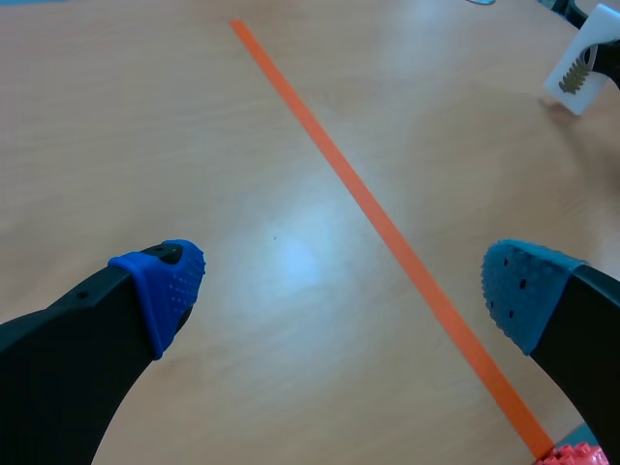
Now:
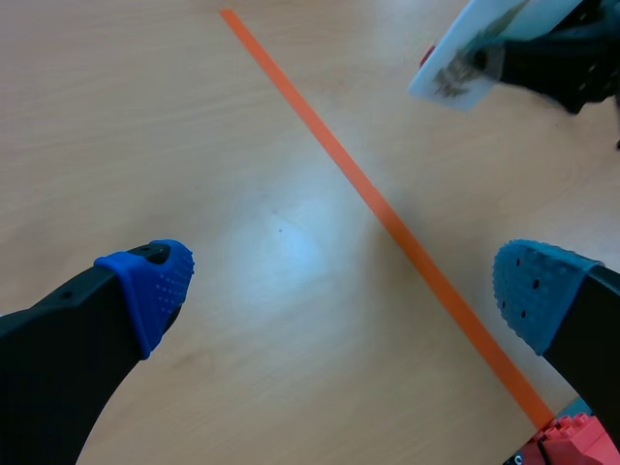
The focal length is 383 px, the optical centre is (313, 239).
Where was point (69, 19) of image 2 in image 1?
[82, 26]
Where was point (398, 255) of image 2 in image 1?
[396, 269]
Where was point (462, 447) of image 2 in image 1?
out of view
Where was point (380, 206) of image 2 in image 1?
[380, 219]
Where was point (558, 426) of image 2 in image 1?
[558, 456]
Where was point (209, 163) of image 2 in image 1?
[210, 169]
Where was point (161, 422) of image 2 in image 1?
[143, 430]
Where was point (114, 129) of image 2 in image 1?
[118, 133]
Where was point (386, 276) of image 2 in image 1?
[382, 290]
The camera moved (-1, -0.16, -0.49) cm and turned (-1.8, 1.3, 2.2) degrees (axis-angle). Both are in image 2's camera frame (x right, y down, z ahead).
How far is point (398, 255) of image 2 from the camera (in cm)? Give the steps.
Match in image 1: (396, 269)
Lens distortion: small
Without the rotation = (396, 269) rotated by (1.8, -1.3, -2.2) degrees = (388, 254)
Disparity in x = 388 - 398 = -10 px
Pixels from centre = 388 - 313 = 75 px
Depth = (focal length * move right - pixels from centre * move ahead) / disparity = (383 * (-1) - 75 * (-0.49)) / (-10) = (-383 - (-36.75)) / (-10) = -346.25 / (-10) = 34.6 cm
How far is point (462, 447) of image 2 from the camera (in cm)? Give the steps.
Match in image 1: out of view, so can't triangulate
Estimated depth ~ 26.9 cm
